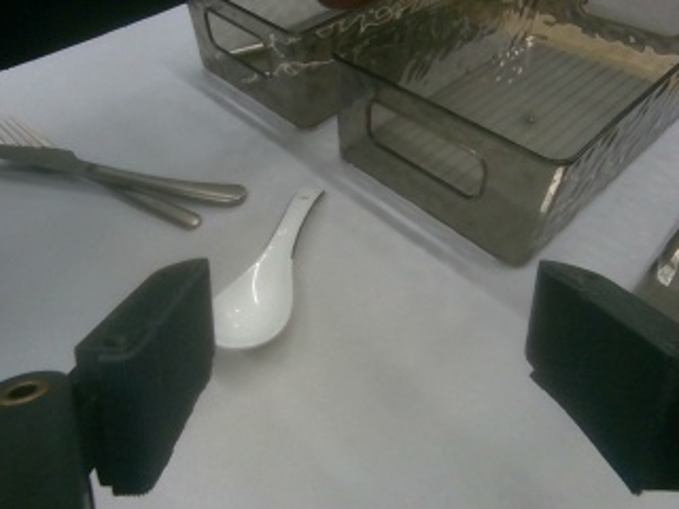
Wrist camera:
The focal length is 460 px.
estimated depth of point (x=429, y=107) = 23.6 centimeters
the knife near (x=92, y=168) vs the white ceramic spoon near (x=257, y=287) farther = The knife
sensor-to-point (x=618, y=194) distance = 29.8 centimeters
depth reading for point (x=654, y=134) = 31.1 centimeters
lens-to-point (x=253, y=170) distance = 32.7 centimeters
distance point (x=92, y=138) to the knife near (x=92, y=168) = 5.8 centimeters
